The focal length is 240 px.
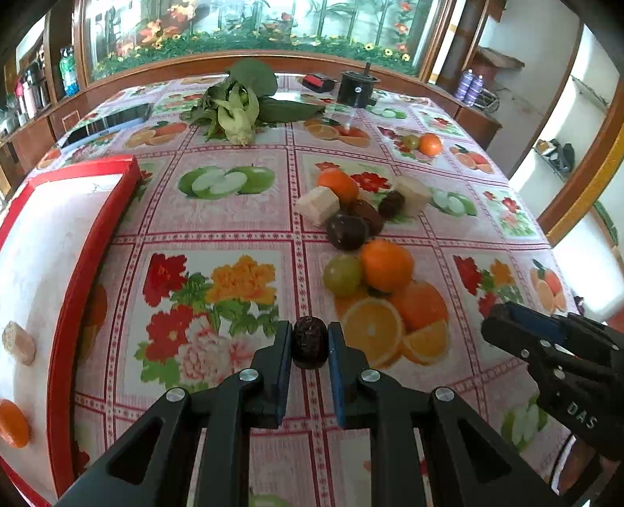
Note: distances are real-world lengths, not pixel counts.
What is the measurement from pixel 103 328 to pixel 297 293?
134mm

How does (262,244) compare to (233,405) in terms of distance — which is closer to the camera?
(233,405)

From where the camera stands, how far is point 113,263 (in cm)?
13.7

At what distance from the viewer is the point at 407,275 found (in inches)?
5.76

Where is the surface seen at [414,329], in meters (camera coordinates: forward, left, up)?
(0.149, -0.069, -0.050)

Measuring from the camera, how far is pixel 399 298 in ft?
0.528

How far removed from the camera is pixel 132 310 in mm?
122

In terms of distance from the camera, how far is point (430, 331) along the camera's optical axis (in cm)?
15.0

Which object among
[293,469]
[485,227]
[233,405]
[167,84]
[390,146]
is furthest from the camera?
[167,84]

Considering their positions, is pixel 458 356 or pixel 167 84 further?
pixel 167 84

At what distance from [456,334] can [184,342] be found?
18.2cm

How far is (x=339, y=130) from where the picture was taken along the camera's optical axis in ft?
0.972

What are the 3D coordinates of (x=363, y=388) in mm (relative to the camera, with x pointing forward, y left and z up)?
(71, -17, -44)

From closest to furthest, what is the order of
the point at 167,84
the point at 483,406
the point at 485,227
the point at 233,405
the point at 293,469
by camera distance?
1. the point at 233,405
2. the point at 293,469
3. the point at 483,406
4. the point at 485,227
5. the point at 167,84

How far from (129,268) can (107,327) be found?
0.046 metres

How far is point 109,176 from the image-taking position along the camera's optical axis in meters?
0.172

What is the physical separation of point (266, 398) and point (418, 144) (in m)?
0.349

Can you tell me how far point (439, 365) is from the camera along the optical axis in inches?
5.31

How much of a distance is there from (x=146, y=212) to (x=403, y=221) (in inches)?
8.76

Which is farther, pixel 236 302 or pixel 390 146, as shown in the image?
pixel 390 146

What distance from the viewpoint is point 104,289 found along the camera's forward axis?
124 millimetres

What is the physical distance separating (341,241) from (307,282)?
36mm

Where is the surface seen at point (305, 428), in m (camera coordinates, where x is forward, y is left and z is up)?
(0.104, 0.003, -0.090)
